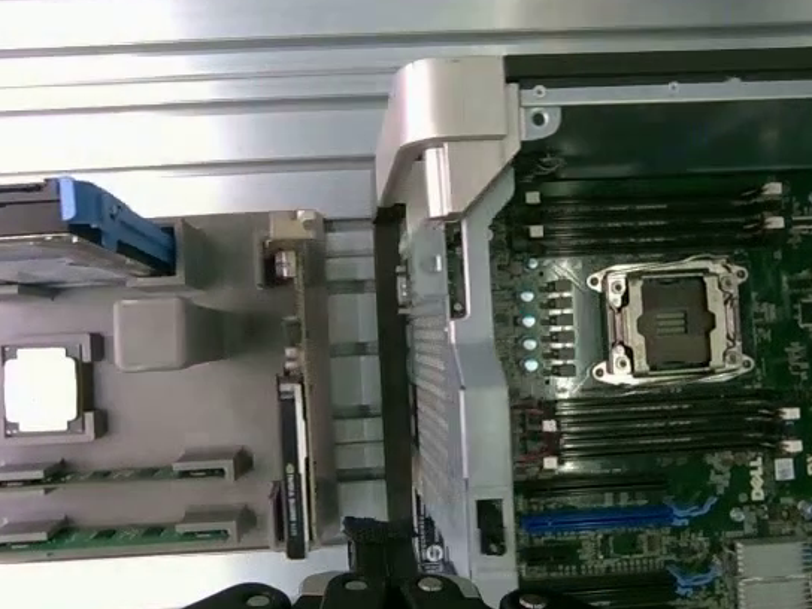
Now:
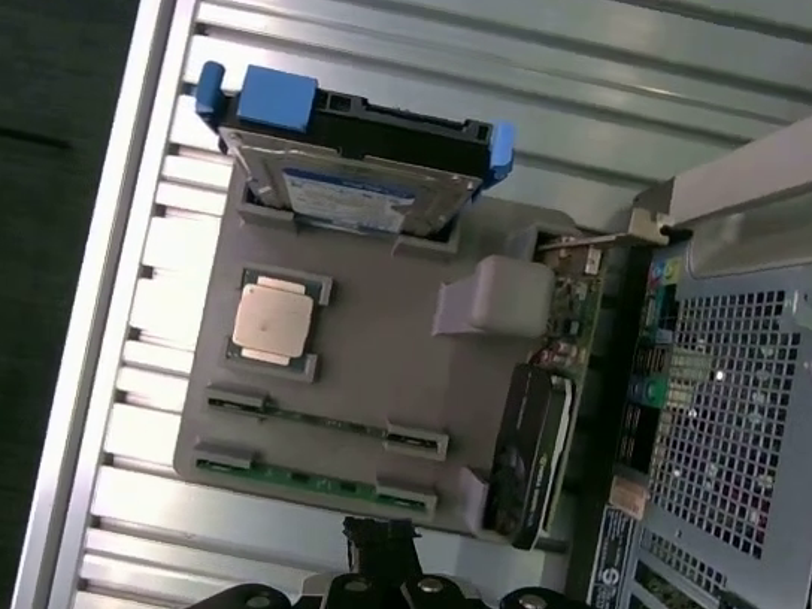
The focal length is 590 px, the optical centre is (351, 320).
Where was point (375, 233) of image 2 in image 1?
[111, 282]
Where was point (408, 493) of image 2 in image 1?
[208, 524]
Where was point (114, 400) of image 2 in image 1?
out of view
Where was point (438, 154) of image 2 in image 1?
[22, 220]
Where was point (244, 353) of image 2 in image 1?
[21, 428]
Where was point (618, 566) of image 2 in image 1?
[439, 541]
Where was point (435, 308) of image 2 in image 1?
hidden
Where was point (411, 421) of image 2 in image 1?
[205, 451]
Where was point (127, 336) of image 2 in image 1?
out of view
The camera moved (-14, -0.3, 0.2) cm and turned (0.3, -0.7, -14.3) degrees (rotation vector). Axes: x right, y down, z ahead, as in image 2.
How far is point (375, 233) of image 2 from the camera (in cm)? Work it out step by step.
Match in image 1: (111, 282)
Lens distortion: small
With the camera's turn undone = (111, 282) rotated by (-0.3, 0.7, 14.3) degrees = (136, 228)
Shift in x = 136 - 375 = -239 px
Pixels from centre = 136 - 351 = -215 px
Depth = (focal length * move right - pixels from centre * move ahead) / shift = (590 * (-14) - (-215) * 0.2) / (-239) = (-8260 - (-43)) / (-239) = -8217 / (-239) = 34.4 cm
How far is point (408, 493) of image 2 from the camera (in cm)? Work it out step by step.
Match in image 1: (208, 524)
Lens distortion: small
With the camera's turn undone = (208, 524) rotated by (-0.3, 0.7, 14.3) degrees = (169, 486)
Shift in x = 169 - 408 = -239 px
Pixels from centre = 169 - 351 = -182 px
Depth = (focal length * move right - pixels from centre * move ahead) / shift = (590 * (-14) - (-182) * 0.2) / (-239) = (-8260 - (-36.4)) / (-239) = -8223.6 / (-239) = 34.4 cm
